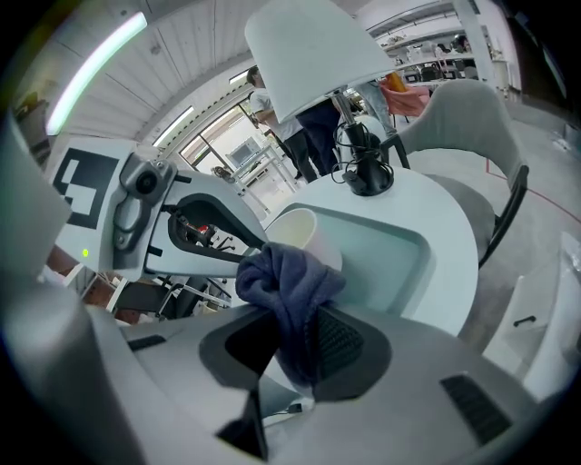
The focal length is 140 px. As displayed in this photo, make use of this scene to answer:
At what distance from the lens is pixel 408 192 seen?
0.197 meters

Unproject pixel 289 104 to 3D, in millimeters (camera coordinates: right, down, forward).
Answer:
(-6, -165, 141)

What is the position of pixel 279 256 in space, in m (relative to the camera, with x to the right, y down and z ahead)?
(-0.011, 0.019, 0.102)

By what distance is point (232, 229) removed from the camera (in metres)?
0.116

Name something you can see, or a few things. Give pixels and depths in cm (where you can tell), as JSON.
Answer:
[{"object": "bunched dark blue cloth", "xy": [288, 282], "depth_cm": 9.3}, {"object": "grey chair", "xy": [463, 118]}, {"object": "mug", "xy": [304, 235]}]

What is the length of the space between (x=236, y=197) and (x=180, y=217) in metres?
0.053

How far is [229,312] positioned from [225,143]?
4958 mm

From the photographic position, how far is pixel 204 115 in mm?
2930

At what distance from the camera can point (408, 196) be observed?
0.637 ft

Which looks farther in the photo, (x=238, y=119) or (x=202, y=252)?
(x=238, y=119)

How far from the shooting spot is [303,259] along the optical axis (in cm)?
10.1

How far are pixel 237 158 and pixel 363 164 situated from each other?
1974 millimetres

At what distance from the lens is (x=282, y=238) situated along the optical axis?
0.178 meters

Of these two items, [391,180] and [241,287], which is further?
[391,180]

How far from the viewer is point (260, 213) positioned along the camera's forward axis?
98.04 inches

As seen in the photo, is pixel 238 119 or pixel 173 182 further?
pixel 238 119

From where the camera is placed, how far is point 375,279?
0.153m

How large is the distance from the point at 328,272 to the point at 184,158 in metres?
5.283
